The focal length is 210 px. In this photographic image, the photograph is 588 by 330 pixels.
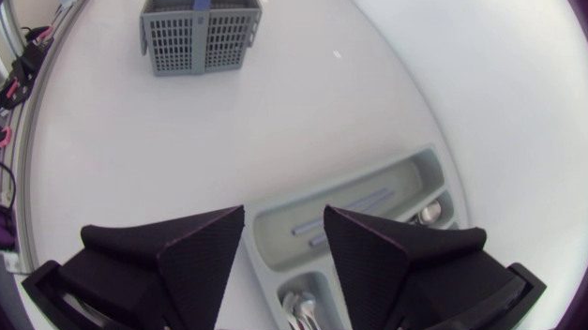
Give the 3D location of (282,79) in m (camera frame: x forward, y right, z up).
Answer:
(0.331, -0.018, 0.141)

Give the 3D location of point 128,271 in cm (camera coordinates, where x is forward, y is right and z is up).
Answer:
(4.2, -4.7, -3.2)

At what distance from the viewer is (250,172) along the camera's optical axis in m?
0.26

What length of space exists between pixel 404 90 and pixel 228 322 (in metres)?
0.58

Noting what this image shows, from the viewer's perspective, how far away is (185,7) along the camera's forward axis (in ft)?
0.64

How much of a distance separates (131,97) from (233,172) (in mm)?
191

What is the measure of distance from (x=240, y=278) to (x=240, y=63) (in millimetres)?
292

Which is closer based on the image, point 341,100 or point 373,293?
point 373,293

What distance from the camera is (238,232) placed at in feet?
0.37

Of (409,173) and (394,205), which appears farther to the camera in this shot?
(409,173)

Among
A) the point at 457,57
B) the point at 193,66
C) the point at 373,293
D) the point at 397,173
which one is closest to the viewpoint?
the point at 373,293

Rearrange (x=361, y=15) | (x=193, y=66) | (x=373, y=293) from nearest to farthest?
(x=373, y=293) < (x=193, y=66) < (x=361, y=15)

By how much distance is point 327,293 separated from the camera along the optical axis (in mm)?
211

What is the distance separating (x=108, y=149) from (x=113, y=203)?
72 mm

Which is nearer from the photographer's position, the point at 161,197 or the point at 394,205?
the point at 161,197

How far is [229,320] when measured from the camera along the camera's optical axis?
0.19 metres

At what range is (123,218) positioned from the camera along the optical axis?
18.3 centimetres

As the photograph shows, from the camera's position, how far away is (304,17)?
1.408 feet

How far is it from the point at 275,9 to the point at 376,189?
0.45 metres

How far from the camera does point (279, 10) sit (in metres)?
0.41

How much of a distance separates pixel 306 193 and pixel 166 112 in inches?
8.29

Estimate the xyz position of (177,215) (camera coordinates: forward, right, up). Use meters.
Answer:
(0.212, -0.131, -0.058)

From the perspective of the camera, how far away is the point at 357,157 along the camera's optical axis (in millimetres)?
331
